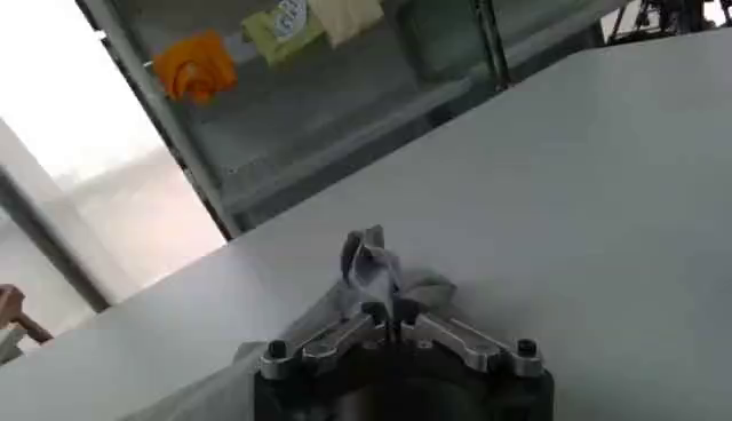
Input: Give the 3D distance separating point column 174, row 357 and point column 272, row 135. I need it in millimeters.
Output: Around 1181mm.
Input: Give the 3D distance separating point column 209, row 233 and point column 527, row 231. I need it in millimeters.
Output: Around 1572mm.
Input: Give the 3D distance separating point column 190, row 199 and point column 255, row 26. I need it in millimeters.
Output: Around 853mm.
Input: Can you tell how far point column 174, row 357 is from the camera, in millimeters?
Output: Looks like 378mm.
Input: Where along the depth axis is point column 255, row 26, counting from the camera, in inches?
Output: It's roughly 40.2in from the lens.
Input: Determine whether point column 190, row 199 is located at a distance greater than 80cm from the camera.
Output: yep
